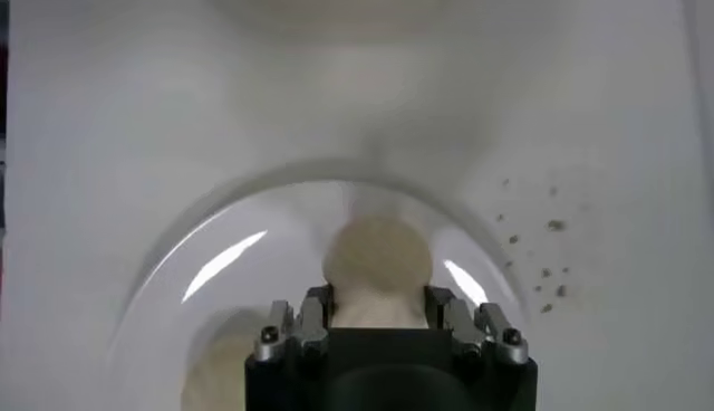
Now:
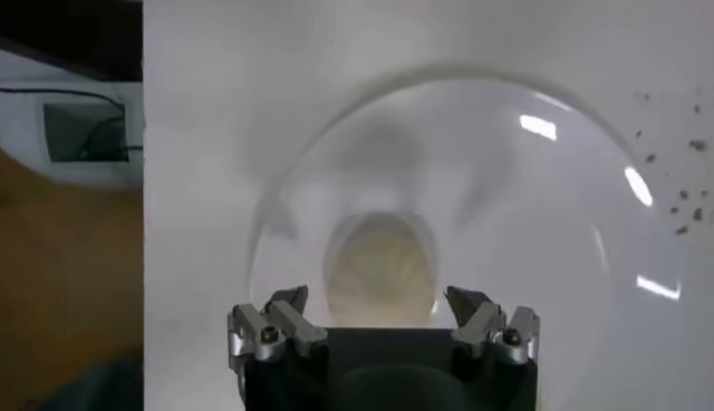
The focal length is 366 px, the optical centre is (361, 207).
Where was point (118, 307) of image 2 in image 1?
hidden
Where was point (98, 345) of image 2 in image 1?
out of view
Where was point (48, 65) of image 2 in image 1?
out of view
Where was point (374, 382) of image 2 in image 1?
on the gripper
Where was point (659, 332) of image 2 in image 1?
hidden
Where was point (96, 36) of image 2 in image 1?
hidden
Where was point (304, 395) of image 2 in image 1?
on the gripper
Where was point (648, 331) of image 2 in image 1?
hidden
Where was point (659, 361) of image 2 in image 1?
out of view
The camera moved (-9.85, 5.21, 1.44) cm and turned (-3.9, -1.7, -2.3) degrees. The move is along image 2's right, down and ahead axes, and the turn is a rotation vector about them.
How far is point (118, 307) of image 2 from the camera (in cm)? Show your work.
Match in image 1: hidden, so can't triangulate
Estimated depth: about 100.7 cm
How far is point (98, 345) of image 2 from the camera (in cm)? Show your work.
Match in image 1: out of view, so can't triangulate
Estimated depth: about 100.5 cm
